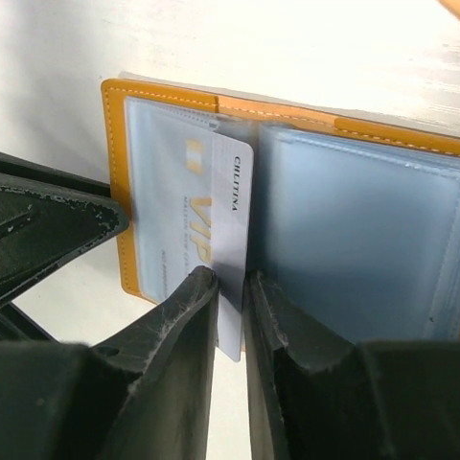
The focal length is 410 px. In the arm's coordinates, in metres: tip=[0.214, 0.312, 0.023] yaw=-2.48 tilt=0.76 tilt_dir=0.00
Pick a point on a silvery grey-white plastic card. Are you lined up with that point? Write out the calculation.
Silvery grey-white plastic card: pixel (232, 192)
Going straight down, the gripper lands at: (230, 278)
Gap right in the image ≈ 0.002 m
Gap up in the image ≈ 0.033 m
Image right, in the arm's axes = (cos(yaw), sin(yaw)) = (cos(-2.48), sin(-2.48)) = (-0.789, -0.614)
Image up, in the arm's axes = (-sin(yaw), cos(yaw)) = (0.614, -0.789)
Move = gap right × image right + gap up × image up = 0.002 × (-0.789, -0.614) + 0.033 × (0.614, -0.789) = (0.019, -0.027) m
Goal = tip + move = (0.214, 0.312) + (0.019, -0.027) = (0.233, 0.285) m
Length of the move = √(0.019² + (-0.027)²) = 0.033 m
Lined up (within 0.02 m)? 0.033 ≥ 0.02, so no
